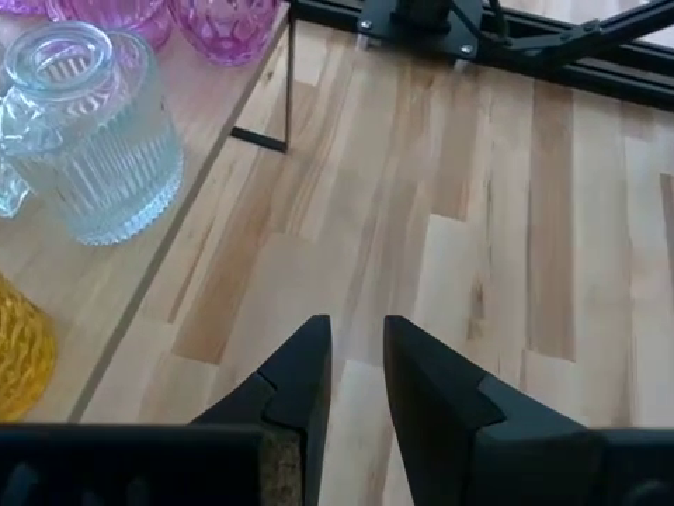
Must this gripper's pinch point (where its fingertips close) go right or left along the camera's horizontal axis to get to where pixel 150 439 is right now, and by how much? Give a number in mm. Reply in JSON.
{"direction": "left", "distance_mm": 20}

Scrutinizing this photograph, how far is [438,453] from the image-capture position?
0.071m

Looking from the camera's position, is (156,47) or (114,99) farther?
(156,47)

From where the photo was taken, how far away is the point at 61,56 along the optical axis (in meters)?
0.155

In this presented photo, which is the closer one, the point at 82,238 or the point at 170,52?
the point at 82,238

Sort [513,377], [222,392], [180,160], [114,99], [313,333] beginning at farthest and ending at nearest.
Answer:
1. [513,377]
2. [222,392]
3. [180,160]
4. [114,99]
5. [313,333]

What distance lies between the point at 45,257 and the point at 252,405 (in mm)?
180

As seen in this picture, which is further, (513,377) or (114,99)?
(513,377)

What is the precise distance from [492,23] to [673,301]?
0.329 meters

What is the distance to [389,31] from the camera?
0.472m

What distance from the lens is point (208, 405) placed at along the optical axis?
1.035 feet

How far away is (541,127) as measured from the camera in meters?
0.469

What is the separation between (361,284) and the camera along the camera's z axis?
0.371m

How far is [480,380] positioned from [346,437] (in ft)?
0.884

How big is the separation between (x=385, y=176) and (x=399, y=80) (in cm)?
12.3

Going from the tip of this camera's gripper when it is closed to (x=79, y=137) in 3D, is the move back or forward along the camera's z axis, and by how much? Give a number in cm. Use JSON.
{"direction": "forward", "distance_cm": 4.0}

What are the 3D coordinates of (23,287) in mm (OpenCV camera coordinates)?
(-136, 15, 190)

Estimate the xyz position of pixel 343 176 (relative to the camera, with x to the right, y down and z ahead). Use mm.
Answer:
(5, -69, 415)

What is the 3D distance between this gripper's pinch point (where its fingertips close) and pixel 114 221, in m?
0.138

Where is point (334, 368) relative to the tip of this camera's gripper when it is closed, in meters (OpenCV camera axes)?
(-0.008, 0.066, 0.228)

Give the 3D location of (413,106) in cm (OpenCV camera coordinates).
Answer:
(7.7, -14.8, 46.2)

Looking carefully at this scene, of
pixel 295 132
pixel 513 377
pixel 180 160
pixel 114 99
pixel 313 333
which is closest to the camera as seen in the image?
pixel 313 333

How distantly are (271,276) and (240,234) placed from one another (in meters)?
0.046

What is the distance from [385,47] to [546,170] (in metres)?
0.213

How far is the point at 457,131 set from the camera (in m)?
0.453

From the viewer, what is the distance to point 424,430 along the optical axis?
0.251 feet

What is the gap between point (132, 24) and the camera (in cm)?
23.7
